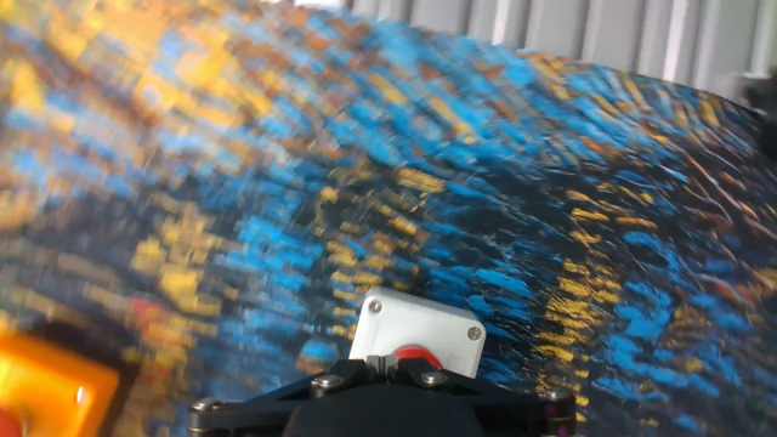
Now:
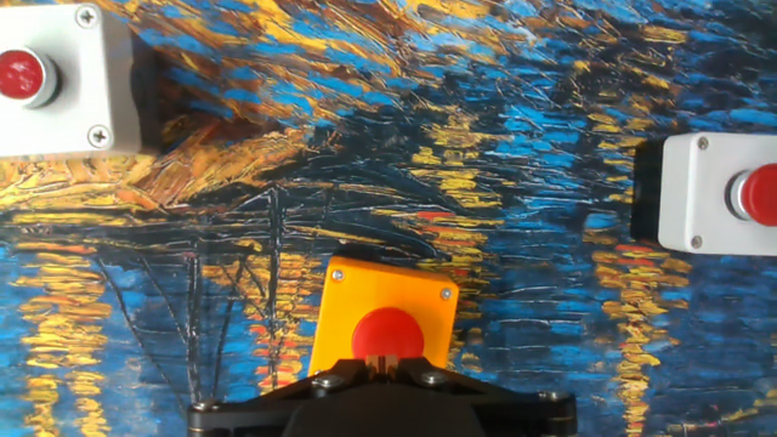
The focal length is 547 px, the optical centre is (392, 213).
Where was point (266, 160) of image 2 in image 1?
out of view
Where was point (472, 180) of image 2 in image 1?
[196, 282]
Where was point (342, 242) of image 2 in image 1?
[51, 315]
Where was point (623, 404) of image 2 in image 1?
out of view
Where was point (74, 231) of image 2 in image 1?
out of view
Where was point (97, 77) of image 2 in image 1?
out of view
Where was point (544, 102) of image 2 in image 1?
[285, 220]
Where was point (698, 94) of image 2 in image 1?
[447, 245]
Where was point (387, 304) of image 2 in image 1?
[18, 396]
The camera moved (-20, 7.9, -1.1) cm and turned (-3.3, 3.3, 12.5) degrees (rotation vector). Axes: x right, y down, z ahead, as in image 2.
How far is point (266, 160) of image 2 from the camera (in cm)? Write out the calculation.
Match in image 1: out of view, so can't triangulate
Depth: about 36.7 cm
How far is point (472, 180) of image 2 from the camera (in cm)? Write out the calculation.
Match in image 1: (196, 282)
Lens distortion: small
Without the rotation = (196, 282) rotated by (3.3, -3.3, -12.5) degrees = (178, 296)
Parallax in x = 178 - 472 = -294 px
Pixels from centre = 178 - 392 = -214 px
Depth = (focal length * move right - pixels from centre * move ahead) / parallax = (547 * (-20) - (-214) * (-1.1)) / (-294) = (-10940 - 235.4) / (-294) = -11175.4 / (-294) = 38.0 cm
